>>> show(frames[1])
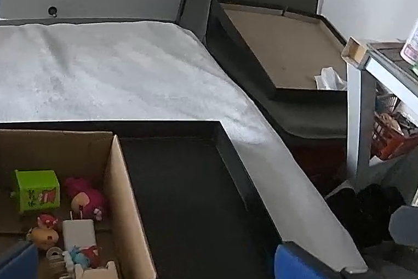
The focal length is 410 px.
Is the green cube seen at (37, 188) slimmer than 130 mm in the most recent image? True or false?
True
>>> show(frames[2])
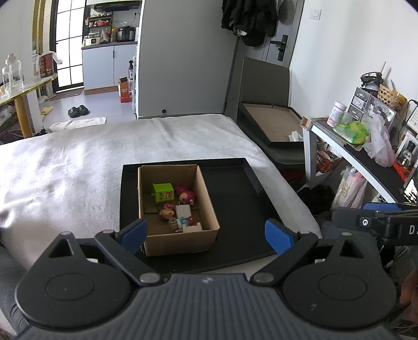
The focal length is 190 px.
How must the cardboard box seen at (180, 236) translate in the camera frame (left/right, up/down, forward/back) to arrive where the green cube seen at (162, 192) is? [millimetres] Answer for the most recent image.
left 60, up 73 and forward 121
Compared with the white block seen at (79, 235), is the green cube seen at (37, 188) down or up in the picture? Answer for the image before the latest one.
up
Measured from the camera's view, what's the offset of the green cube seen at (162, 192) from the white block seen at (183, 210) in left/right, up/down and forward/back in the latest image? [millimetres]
left 53, up 45 and back 1
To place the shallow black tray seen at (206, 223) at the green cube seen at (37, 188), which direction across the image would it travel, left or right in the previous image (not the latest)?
left
